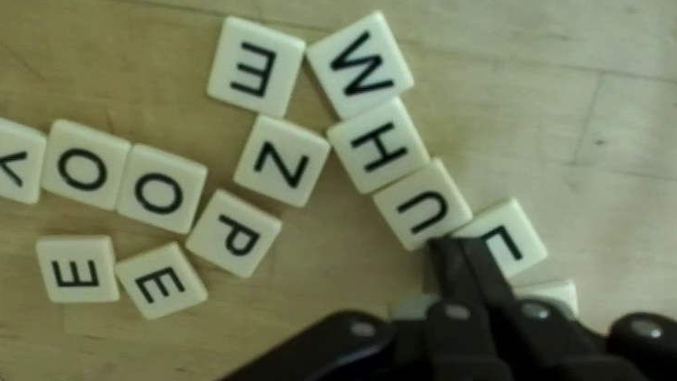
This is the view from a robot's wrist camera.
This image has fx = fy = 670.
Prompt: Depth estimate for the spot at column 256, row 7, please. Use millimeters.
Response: 150

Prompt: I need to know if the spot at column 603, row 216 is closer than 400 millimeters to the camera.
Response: yes

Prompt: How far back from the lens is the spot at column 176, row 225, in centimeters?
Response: 16.7

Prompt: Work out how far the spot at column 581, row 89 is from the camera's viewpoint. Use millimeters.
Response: 157

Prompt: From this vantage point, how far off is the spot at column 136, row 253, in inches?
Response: 6.9

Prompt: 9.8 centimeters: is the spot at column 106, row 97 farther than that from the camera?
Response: yes

